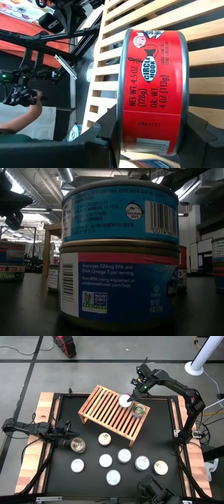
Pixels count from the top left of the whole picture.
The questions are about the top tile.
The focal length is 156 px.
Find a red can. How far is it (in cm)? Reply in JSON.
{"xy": [151, 90], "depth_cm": 7.8}
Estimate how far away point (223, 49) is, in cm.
14.3
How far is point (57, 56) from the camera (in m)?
0.783
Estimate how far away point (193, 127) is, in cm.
7.0
